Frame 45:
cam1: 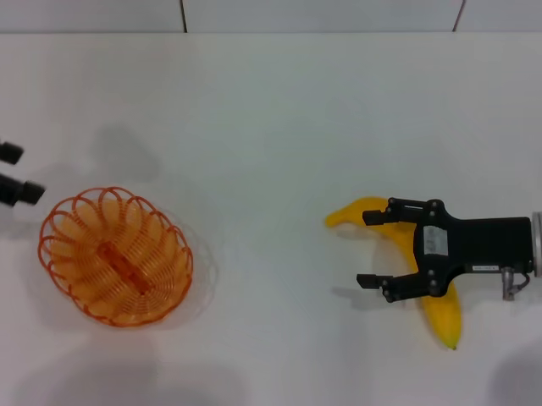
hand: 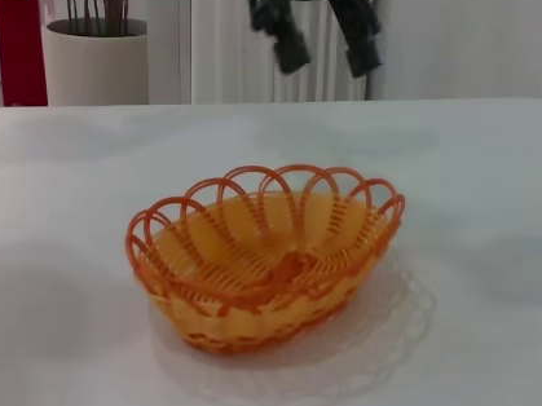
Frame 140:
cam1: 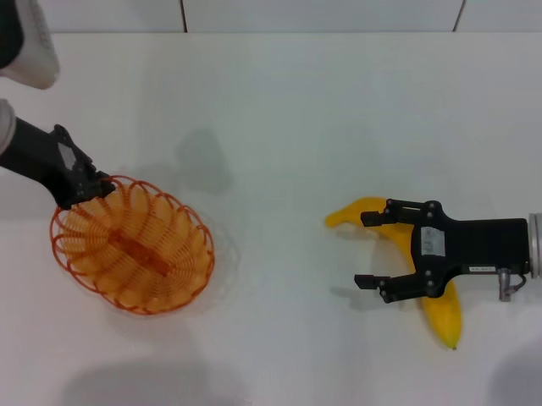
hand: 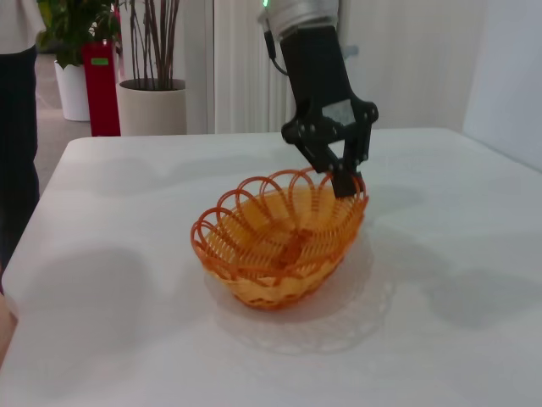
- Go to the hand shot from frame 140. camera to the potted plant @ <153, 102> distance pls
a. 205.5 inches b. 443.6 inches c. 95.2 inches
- c.
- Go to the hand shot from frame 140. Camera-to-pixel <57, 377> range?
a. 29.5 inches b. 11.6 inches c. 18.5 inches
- b.
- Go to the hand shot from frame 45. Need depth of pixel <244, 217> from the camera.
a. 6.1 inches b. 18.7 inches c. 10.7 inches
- b.
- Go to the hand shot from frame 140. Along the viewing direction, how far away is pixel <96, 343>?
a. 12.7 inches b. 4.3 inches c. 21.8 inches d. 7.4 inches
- a.
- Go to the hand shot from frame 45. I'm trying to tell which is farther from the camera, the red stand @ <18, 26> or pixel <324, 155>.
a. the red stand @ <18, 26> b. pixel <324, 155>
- a.
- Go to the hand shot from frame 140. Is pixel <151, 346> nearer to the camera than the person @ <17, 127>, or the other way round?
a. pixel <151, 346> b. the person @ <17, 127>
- a.
